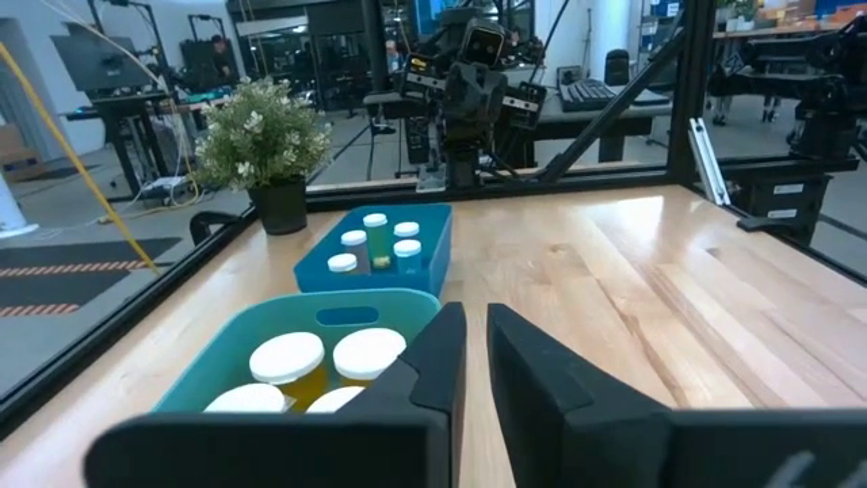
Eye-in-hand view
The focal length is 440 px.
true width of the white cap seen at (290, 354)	44 millimetres
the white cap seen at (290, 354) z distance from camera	273 millimetres
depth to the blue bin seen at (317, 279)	382 millimetres
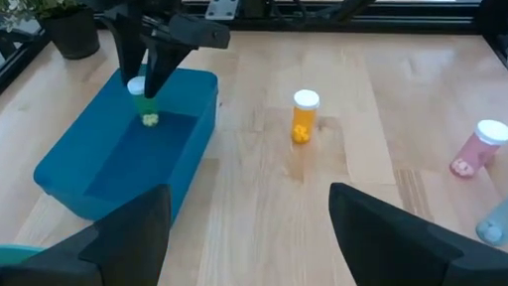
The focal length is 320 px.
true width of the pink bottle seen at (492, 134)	28 millimetres
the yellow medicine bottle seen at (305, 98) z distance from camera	334 millimetres
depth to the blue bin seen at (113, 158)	375 millimetres
